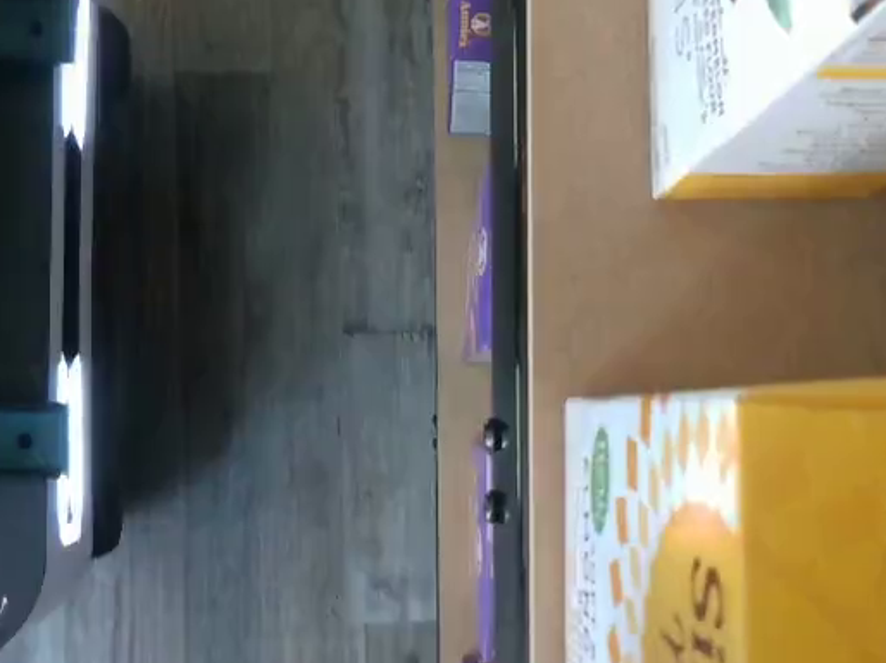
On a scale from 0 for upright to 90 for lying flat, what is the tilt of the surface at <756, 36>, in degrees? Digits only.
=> 0
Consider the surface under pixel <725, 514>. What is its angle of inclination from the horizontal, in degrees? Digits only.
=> 86
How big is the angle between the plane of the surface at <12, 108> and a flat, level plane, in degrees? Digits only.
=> 2
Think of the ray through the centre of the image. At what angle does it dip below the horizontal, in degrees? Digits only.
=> 86
